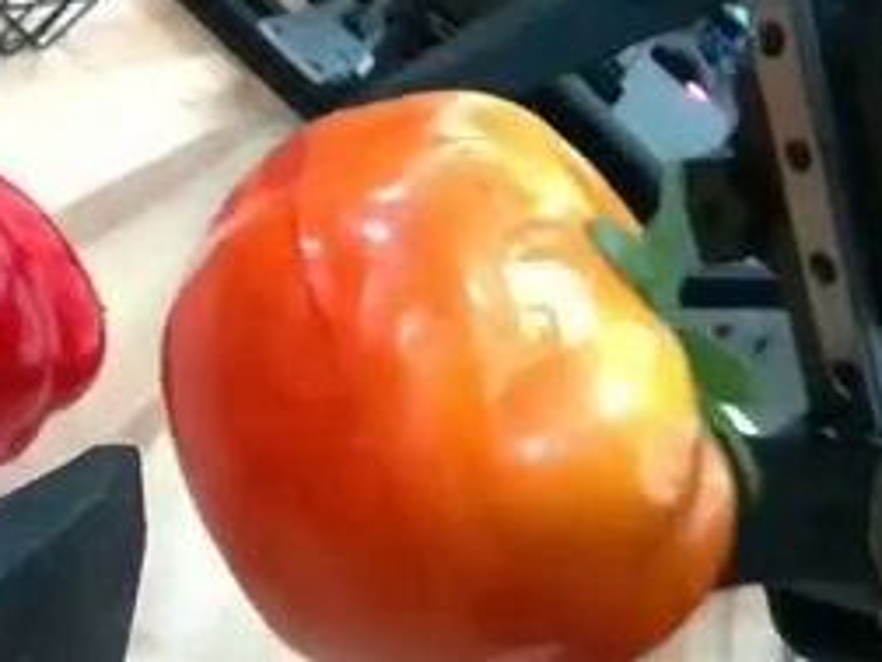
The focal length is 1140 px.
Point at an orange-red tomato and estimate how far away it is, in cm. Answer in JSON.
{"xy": [453, 464], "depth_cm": 11.1}
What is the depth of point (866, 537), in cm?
17.8
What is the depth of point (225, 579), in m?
0.351
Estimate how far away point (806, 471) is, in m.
0.184
